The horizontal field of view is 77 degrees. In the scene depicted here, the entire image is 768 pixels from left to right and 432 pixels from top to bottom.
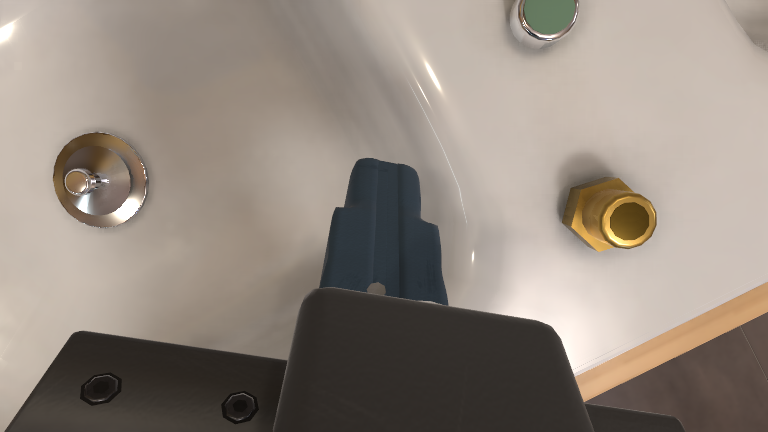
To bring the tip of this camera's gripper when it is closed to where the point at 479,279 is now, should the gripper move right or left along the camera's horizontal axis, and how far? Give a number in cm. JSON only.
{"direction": "right", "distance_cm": 4.3}

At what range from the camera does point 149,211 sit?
0.314 metres

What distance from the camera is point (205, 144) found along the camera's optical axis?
30.6cm

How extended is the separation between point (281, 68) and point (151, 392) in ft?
0.830

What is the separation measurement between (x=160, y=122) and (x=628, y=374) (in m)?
0.316

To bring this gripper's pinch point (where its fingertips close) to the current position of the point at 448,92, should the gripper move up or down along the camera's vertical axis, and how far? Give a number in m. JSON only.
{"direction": "up", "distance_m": 0.045}

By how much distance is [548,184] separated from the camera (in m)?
0.203

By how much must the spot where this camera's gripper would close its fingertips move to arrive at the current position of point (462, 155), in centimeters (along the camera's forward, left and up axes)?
(4.6, -3.5, 1.9)

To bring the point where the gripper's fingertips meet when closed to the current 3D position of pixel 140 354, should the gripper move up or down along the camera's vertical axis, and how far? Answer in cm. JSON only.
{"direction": "down", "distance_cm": 2.5}

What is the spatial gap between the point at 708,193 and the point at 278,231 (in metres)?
0.227

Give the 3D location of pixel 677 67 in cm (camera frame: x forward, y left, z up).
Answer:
(19.5, -11.8, 5.9)

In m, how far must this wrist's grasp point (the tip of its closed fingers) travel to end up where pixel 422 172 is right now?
0.072

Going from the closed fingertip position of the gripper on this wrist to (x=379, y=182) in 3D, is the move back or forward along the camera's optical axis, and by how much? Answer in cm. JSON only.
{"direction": "back", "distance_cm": 1.9}

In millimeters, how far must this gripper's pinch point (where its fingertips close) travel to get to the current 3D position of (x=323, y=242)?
148

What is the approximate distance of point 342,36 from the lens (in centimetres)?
23.1

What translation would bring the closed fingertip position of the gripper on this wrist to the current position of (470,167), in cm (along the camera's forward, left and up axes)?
(4.6, -3.8, 1.4)

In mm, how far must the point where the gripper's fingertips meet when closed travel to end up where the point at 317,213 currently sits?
149

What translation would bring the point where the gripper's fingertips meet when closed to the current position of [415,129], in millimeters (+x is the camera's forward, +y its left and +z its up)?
(53, -15, 32)

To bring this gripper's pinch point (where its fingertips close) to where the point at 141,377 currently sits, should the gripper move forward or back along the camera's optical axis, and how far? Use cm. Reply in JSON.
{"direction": "back", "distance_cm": 9.3}

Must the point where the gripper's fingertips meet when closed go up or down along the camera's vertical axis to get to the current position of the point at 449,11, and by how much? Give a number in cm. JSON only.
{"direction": "up", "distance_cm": 7.6}
